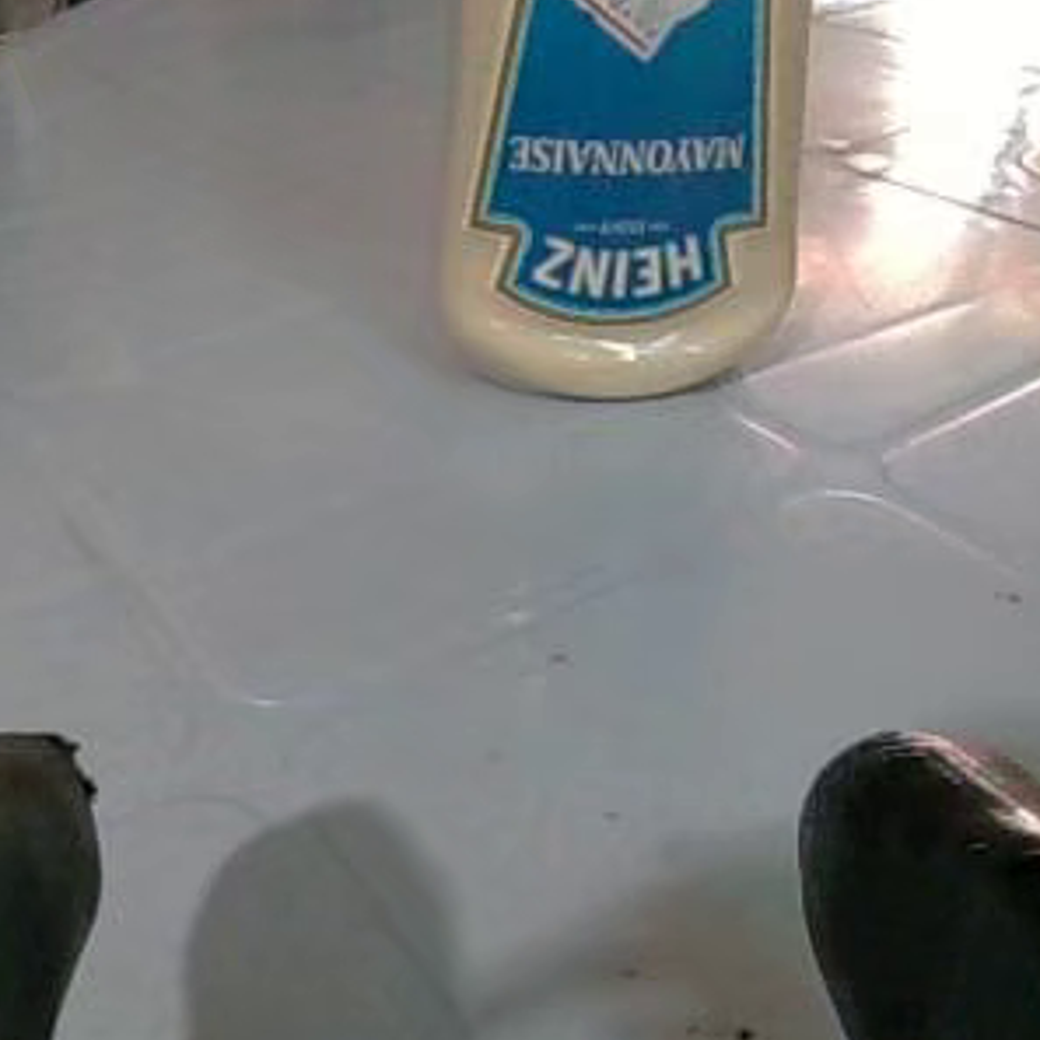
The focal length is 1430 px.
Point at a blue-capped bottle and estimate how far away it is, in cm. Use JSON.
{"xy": [635, 19], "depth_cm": 20.1}
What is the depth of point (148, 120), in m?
0.440
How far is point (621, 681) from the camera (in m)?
0.177
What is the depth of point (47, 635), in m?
0.193
